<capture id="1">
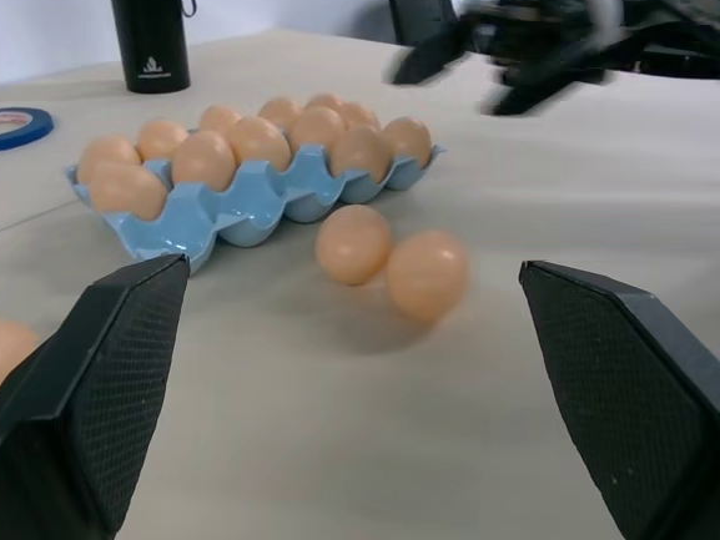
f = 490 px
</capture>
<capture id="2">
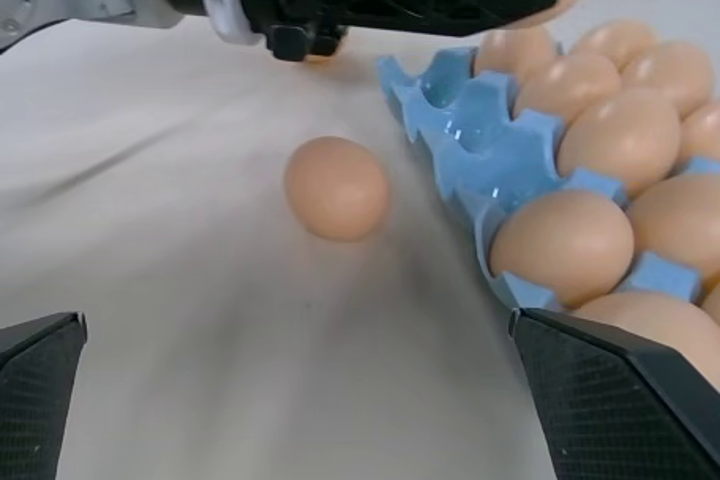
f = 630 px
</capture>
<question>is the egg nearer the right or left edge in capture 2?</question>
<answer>Right.</answer>
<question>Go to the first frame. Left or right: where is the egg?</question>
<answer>Left.</answer>
